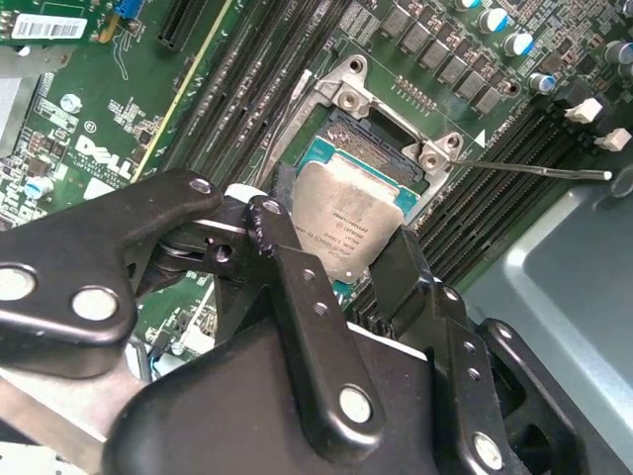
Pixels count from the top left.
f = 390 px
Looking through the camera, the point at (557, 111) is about 163 mm away.
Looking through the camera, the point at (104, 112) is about 173 mm away.
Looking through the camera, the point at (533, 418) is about 94 mm away.
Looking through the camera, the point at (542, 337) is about 164 mm away.
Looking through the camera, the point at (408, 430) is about 70 mm away.
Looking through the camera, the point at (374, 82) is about 169 mm away.
